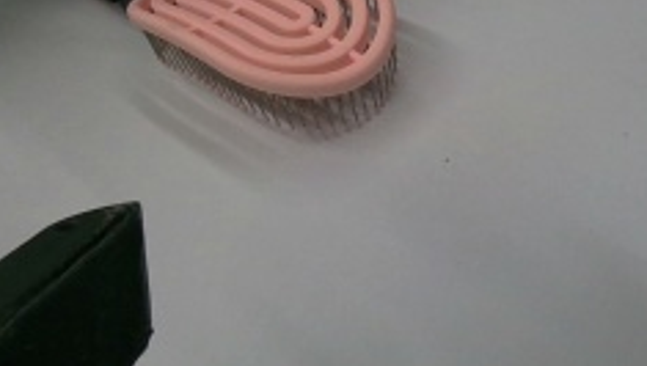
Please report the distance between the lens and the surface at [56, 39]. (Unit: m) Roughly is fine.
About 0.31 m from the camera.
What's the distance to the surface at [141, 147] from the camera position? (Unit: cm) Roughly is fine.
Roughly 24 cm.
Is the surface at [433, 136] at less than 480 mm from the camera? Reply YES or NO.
YES
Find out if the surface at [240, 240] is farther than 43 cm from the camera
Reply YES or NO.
NO
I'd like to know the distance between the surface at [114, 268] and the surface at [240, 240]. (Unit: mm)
I get 121 mm.
